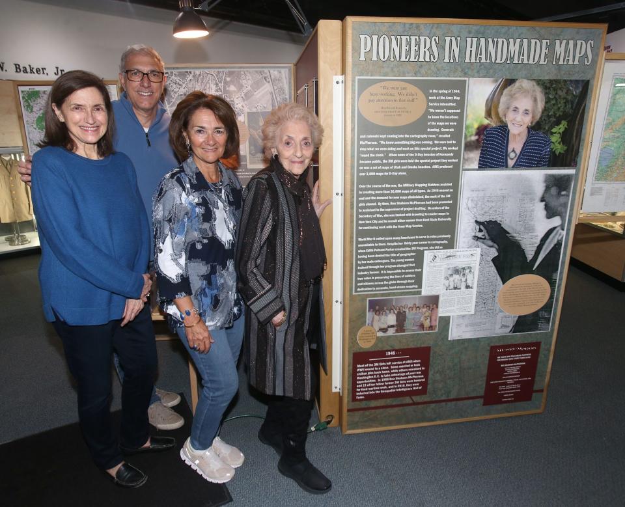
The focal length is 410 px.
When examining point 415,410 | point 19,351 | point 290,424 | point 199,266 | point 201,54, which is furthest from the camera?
point 201,54

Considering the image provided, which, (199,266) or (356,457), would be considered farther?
(356,457)

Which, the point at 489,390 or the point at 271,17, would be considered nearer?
the point at 489,390

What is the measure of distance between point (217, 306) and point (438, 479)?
1.37m

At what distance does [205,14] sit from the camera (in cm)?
679

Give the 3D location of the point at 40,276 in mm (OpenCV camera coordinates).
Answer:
(-1054, 88, 1604)

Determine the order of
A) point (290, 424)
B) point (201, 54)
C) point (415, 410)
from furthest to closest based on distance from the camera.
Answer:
point (201, 54) > point (415, 410) > point (290, 424)

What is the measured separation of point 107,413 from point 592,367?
317cm

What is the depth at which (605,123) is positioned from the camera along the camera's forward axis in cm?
214

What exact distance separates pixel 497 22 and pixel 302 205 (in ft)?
3.89

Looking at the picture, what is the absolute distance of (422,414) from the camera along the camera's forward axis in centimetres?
234

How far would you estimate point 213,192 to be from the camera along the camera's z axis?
5.40 ft

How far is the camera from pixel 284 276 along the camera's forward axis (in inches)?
67.2

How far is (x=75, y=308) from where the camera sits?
1579 millimetres

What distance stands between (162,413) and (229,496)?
0.75 meters

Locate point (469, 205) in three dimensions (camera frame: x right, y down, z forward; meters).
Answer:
(0.76, -0.23, 2.02)

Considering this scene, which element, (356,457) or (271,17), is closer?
(356,457)

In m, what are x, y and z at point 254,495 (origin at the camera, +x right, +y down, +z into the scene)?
(-0.27, 1.13, 1.93)

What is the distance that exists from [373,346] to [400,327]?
7.0 inches

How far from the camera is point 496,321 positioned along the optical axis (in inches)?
87.9

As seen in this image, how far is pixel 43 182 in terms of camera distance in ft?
4.82

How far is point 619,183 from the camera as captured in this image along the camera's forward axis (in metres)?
2.26

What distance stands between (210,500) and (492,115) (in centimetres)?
219
